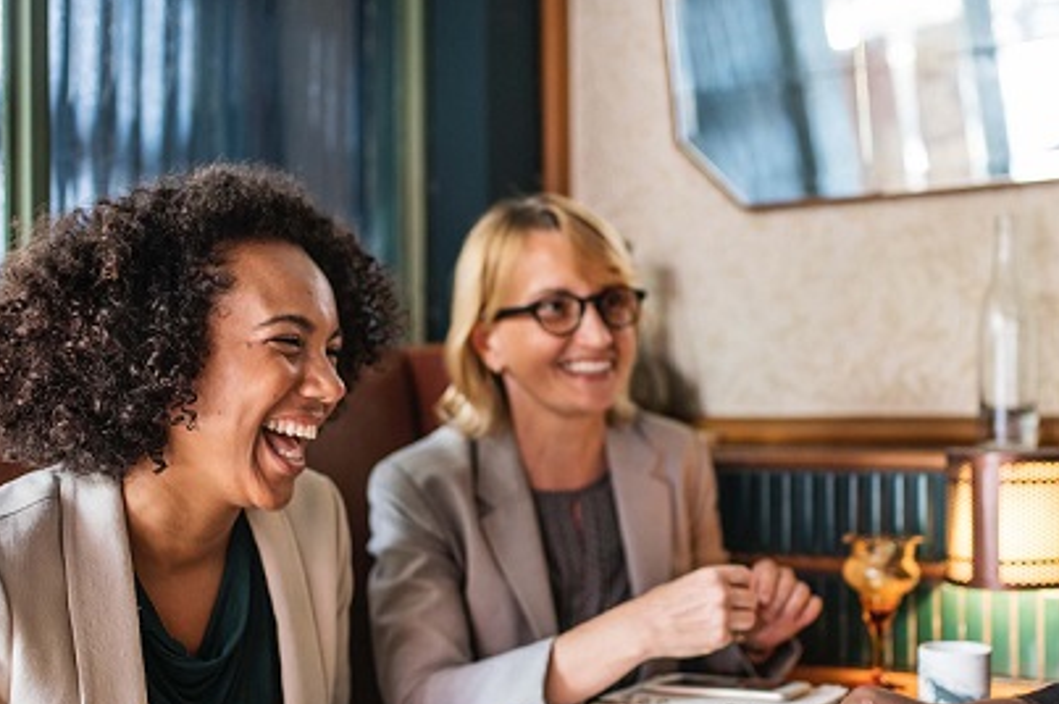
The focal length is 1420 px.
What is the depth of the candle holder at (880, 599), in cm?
248.6
